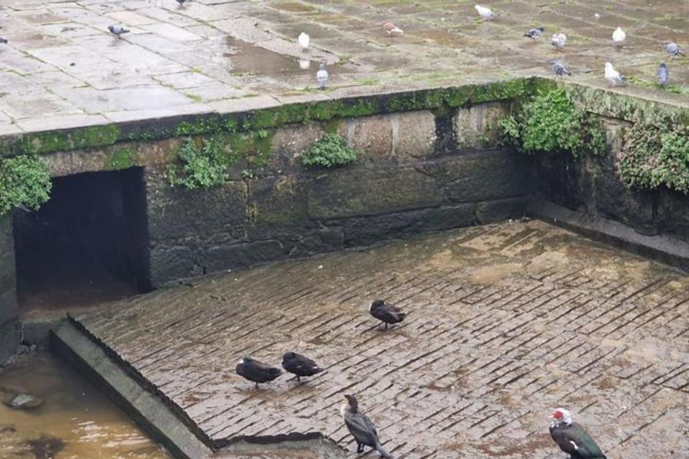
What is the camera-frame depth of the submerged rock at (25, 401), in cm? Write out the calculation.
Opposite edges: (4, 402), (42, 402)
Real size across the line of sight: about 28.7 cm
Size in the image = 42 - 4 = 38 px
Focal length: about 1350 px
Depth = focal length * real size / size in the image = 1350 * 28.7 / 38 = 1019.6 cm
